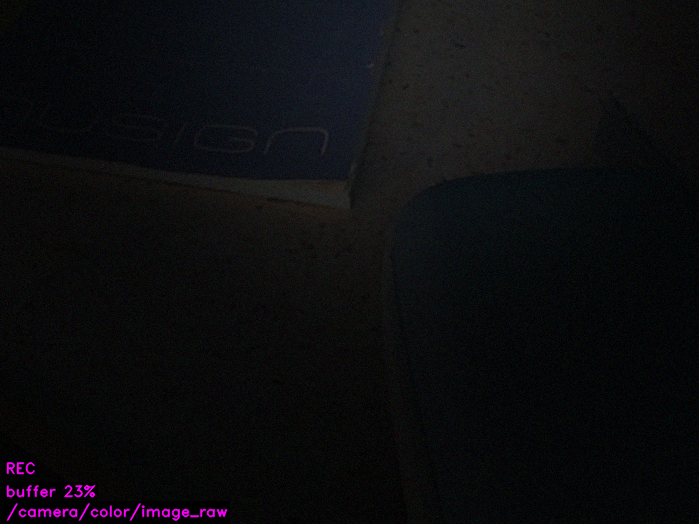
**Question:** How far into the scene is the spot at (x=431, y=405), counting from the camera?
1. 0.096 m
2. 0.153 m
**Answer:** 2. 0.153 m

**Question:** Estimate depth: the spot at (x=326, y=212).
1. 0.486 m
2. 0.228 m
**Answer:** 2. 0.228 m

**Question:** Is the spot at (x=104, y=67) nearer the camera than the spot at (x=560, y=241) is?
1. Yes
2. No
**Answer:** 2. No

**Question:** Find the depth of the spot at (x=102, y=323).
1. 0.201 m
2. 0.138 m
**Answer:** 1. 0.201 m

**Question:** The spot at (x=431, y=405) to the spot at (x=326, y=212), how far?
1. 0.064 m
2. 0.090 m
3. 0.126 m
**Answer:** 2. 0.090 m

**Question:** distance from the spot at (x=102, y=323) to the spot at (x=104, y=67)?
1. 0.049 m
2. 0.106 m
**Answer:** 2. 0.106 m

